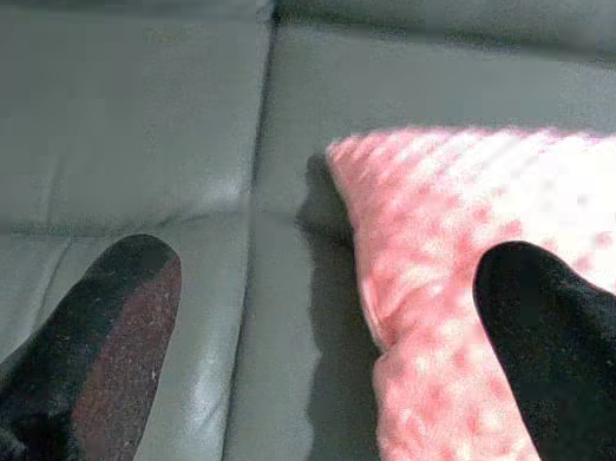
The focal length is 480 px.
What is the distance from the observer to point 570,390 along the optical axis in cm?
7.2

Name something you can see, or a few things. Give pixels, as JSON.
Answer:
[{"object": "pillow", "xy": [472, 268]}]

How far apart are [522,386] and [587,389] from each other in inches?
0.71

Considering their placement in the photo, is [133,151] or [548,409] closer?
[548,409]

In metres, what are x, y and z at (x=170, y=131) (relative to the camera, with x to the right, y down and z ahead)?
(-0.120, -0.087, 0.421)

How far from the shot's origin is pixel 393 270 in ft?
0.925

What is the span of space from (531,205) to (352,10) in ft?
1.152

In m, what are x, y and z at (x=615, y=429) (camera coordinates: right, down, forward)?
(0.040, 0.026, 0.064)

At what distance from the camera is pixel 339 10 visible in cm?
54.2

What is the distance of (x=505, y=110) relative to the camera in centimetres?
47.0

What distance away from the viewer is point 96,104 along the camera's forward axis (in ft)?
1.396

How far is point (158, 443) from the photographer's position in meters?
0.278

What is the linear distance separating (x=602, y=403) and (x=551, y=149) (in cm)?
30.1

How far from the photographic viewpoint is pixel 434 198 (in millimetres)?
302

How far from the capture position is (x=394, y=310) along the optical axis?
0.875 feet

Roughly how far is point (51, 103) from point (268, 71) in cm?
21.0

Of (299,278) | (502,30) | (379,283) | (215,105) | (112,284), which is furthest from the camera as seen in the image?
(502,30)

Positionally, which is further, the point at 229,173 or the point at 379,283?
the point at 229,173
